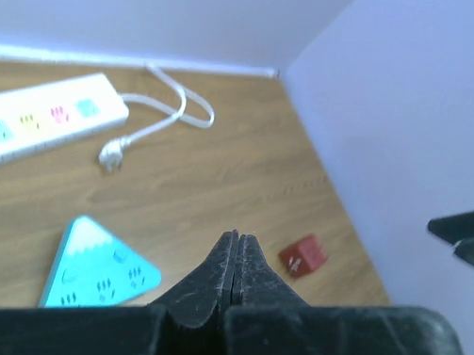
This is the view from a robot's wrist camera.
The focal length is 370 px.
> Suppose you trimmed away the left half of the picture. Would most of the triangle remain?
no
> Would turning the camera right swing it away from or toward the triangle?
away from
